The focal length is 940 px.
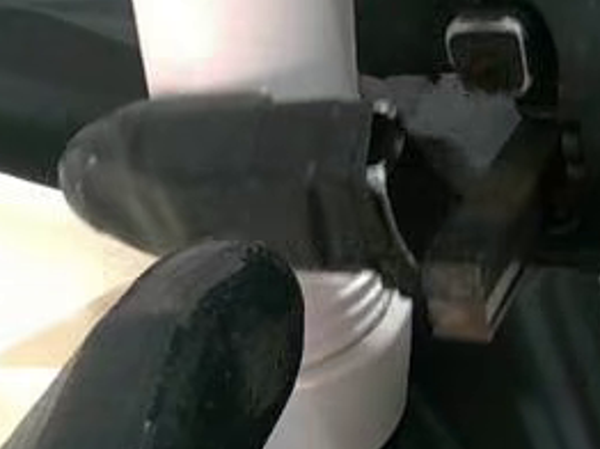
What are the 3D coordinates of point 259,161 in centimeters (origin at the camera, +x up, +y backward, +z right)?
(0.9, -14.0, -0.5)

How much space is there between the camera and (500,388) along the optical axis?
20.7 cm

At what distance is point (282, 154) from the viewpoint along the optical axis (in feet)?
0.452

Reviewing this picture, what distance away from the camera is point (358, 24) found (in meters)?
0.183

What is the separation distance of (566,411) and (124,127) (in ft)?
0.362

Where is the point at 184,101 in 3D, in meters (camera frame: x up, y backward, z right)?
(0.020, -0.157, -0.018)

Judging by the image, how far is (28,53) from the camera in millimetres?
352

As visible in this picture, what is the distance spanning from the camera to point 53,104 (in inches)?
12.71

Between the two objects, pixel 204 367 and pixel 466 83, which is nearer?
pixel 204 367

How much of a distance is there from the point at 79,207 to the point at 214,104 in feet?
0.117

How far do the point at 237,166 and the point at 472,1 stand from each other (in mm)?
43

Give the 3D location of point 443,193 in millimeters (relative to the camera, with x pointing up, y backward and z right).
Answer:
(5, -135, 21)

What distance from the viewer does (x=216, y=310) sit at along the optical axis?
3.21 inches

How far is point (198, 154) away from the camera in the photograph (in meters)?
0.148

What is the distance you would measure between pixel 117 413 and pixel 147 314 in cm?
1.3

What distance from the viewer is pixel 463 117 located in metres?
0.145

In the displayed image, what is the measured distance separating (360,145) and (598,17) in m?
0.036

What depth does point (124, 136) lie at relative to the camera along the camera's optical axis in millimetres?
158

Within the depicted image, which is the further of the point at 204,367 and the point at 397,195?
the point at 397,195

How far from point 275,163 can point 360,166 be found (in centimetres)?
1.5
